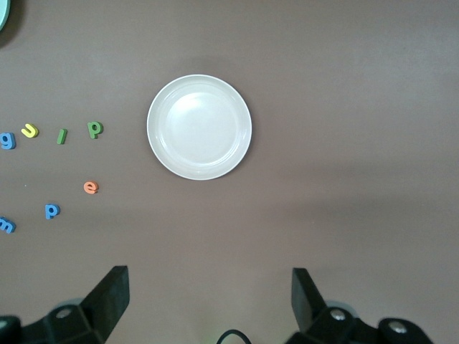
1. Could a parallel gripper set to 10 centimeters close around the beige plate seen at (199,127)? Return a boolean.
false
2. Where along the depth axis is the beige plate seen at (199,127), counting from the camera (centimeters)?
54.4 centimeters
